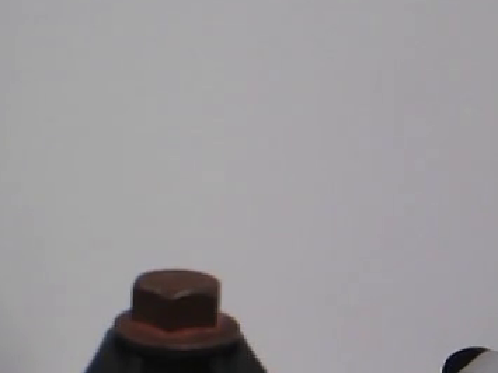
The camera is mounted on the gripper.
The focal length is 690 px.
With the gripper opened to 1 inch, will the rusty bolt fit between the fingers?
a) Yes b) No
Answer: a
